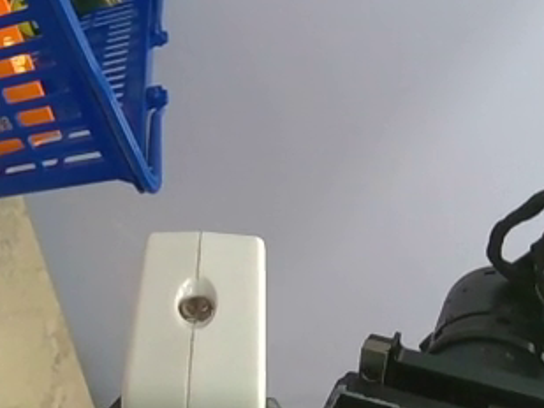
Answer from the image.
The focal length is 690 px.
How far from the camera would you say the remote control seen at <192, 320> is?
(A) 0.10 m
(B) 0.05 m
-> (A) 0.10 m
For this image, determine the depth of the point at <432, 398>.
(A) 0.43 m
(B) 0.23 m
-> (B) 0.23 m
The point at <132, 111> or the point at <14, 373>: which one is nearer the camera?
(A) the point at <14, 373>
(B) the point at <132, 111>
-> (B) the point at <132, 111>
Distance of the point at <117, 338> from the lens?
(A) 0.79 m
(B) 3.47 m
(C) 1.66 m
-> (A) 0.79 m
